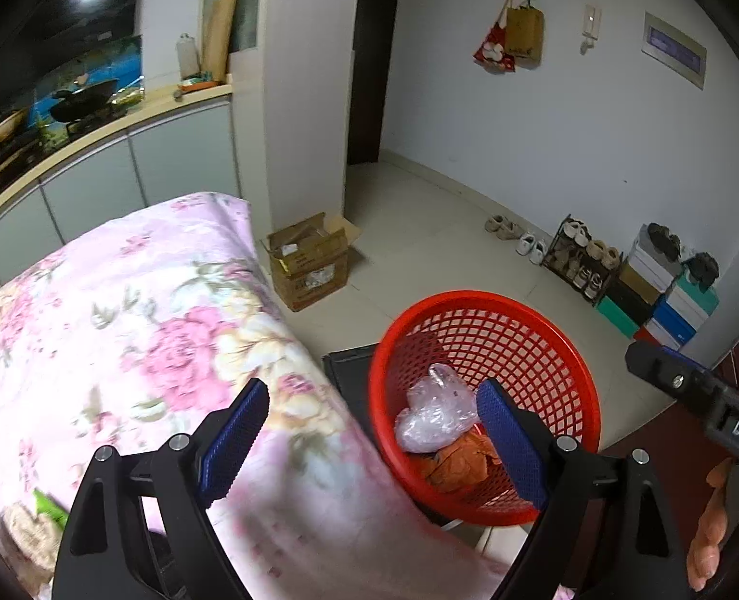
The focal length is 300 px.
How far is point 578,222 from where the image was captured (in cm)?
129.3

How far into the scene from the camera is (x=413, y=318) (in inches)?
9.37

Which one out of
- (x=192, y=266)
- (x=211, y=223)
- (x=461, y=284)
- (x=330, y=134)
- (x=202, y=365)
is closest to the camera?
(x=202, y=365)

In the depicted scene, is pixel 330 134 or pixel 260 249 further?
pixel 260 249

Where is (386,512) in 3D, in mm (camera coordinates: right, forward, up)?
(9, 126, -111)

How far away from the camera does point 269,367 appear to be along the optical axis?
0.18 metres

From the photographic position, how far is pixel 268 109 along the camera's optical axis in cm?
68.4

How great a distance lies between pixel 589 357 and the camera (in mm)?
1038

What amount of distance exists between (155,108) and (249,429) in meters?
1.05

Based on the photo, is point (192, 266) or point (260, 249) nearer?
point (192, 266)

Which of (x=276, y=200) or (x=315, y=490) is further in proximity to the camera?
(x=276, y=200)

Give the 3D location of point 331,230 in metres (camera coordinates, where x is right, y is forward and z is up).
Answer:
(-0.139, 1.076, 0.257)

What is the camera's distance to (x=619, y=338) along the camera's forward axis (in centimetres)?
112.7

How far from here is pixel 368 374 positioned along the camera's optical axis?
15.64 inches

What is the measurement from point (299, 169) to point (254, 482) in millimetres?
952

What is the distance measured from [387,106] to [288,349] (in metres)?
2.30

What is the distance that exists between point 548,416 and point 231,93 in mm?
1178

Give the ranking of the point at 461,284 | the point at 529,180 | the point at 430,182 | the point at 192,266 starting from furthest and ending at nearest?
1. the point at 430,182
2. the point at 529,180
3. the point at 461,284
4. the point at 192,266

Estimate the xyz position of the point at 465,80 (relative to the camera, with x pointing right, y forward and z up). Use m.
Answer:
(0.597, 1.406, 1.370)

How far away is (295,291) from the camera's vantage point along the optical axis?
1.02m

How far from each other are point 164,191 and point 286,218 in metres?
0.48

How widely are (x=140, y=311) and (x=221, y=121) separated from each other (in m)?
0.95

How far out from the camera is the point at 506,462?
0.08 metres
